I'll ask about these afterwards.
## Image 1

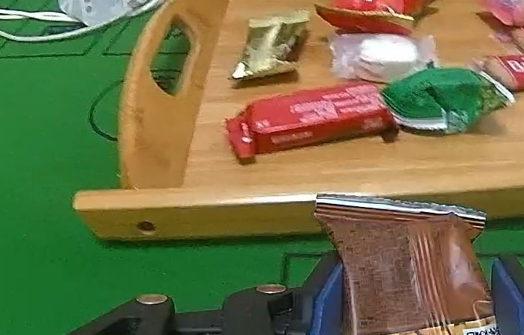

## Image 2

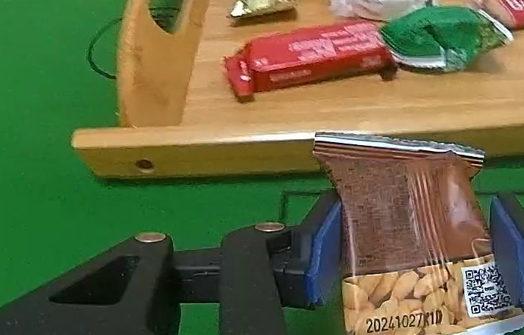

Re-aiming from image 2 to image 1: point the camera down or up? up
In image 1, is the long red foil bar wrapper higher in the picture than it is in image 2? no
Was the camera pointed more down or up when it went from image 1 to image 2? down
